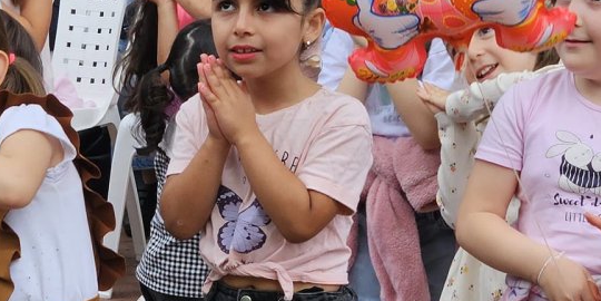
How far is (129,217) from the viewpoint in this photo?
588cm

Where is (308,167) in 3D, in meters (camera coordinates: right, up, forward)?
(0.02, -0.04, 3.07)

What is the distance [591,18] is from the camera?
2.91 m

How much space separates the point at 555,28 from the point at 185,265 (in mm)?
1130

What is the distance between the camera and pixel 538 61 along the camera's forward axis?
3.72 m

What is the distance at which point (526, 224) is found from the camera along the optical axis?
9.89ft

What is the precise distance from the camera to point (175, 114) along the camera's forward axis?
12.3 ft

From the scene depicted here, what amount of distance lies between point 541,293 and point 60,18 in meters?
3.44

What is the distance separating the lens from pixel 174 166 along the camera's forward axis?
3.21m

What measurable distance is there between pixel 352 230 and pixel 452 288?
421 millimetres

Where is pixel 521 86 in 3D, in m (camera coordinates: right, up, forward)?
(0.44, 0.13, 3.07)

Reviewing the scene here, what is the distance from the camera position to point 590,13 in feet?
9.55

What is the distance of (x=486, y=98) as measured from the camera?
3.43 metres

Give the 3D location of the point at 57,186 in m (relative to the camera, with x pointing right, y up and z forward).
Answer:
(-0.50, -0.08, 3.07)

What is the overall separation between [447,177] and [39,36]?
1573 millimetres

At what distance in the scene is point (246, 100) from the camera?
2974mm

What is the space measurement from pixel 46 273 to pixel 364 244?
1.31m

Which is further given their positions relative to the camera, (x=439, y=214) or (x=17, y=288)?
(x=439, y=214)

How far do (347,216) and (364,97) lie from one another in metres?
0.74

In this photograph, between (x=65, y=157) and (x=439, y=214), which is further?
(x=439, y=214)
